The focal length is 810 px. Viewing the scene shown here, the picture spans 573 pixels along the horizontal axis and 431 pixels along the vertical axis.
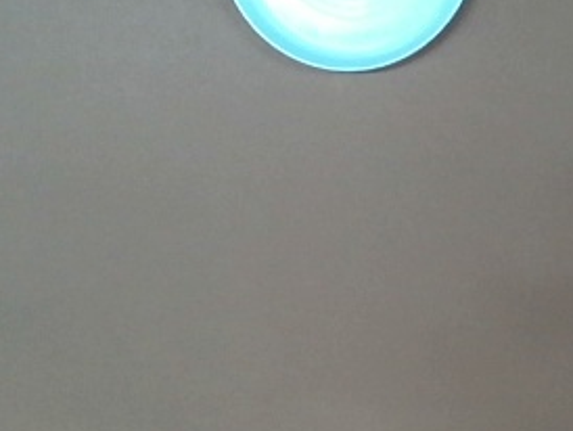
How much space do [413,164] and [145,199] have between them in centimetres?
21.2

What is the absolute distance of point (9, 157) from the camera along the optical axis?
0.679 meters

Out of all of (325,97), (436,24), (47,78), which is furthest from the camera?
(47,78)

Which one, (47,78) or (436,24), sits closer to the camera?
(436,24)

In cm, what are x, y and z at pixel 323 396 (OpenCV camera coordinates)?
(3.1, 14.7, 65.9)

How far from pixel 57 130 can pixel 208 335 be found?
198mm

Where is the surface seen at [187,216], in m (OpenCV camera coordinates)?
(-0.075, 0.001, 0.656)

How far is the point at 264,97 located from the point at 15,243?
236mm

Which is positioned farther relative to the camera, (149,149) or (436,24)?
(149,149)

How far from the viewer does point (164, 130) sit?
25.53 inches

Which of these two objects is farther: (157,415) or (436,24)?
(157,415)

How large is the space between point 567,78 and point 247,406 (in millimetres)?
364

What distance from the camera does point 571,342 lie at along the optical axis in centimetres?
60.9

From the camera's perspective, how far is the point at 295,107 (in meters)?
0.623

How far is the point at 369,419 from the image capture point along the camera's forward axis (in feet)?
2.146

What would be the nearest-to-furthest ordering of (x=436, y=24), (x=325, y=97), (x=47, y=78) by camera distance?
(x=436, y=24), (x=325, y=97), (x=47, y=78)

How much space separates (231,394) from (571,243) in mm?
300

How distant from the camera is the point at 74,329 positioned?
0.694 meters

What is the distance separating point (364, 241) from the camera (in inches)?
24.79

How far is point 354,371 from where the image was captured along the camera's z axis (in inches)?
25.59

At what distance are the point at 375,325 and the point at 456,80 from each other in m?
0.201

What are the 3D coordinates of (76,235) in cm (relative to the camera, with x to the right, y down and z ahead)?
(-16.3, 1.6, 67.9)

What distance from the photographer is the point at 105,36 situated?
645 millimetres
